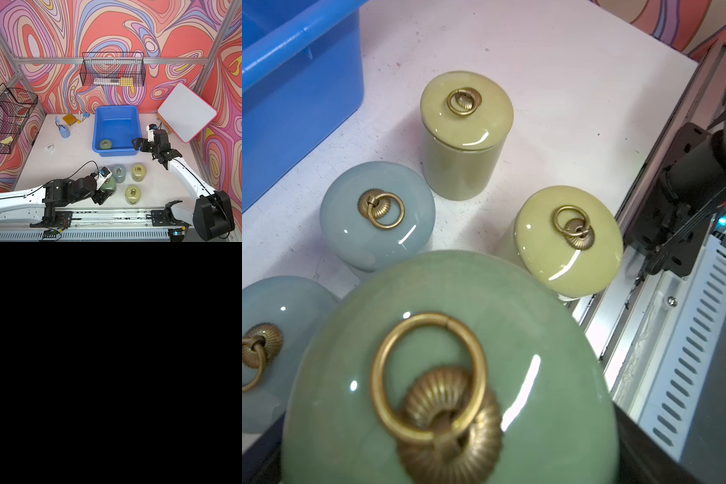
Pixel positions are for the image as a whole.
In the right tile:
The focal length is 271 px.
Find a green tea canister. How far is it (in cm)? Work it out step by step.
Pixel: (439, 335)
Opposite edges: (300, 366), (598, 366)
Apparent span = 598 - 300 = 298 px
Physical span ~ 7.0 cm
Depth = focal length * physical span / apparent span = 271 * 7.0 / 298 = 6.4 cm
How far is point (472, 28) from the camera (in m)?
0.391
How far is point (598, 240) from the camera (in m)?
0.187
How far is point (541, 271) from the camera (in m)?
0.184
